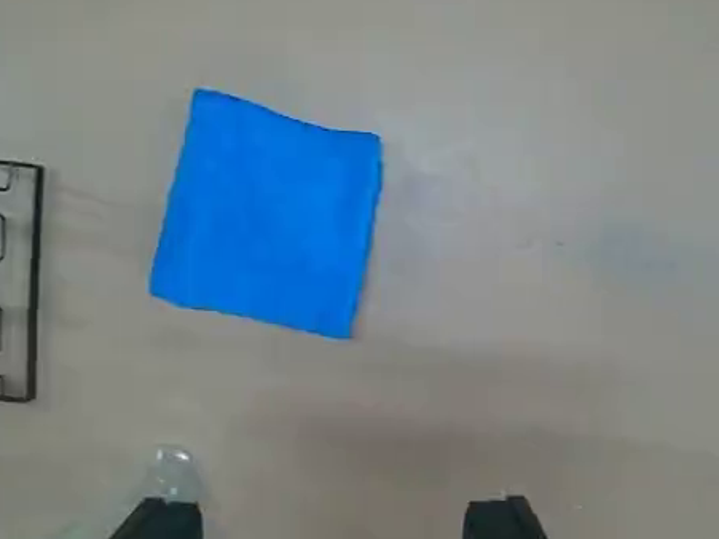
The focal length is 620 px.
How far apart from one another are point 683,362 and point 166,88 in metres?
0.54

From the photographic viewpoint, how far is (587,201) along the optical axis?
56.3cm

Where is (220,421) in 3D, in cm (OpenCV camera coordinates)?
(-13.4, 14.8, 59.2)

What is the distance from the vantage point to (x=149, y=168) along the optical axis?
586 millimetres

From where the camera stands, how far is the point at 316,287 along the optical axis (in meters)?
0.55

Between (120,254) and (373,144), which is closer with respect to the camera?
(373,144)

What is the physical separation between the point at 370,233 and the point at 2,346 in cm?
37.7

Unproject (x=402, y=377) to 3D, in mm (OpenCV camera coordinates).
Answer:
(41, 103, 579)

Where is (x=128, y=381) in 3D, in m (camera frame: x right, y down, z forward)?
(-0.224, 0.110, 0.596)

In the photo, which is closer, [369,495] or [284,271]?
[284,271]

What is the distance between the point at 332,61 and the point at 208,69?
0.11m

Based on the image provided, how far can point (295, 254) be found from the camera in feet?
1.80

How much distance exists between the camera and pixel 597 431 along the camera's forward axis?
57.0cm

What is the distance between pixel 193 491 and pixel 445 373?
0.27 meters

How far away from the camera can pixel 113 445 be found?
0.60 meters

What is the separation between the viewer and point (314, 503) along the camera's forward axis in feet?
1.94

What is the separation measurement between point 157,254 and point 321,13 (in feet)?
0.86

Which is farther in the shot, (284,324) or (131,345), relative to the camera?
(131,345)

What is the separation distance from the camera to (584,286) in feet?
1.86

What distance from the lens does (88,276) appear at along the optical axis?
59.4 centimetres

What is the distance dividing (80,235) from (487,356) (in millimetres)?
401
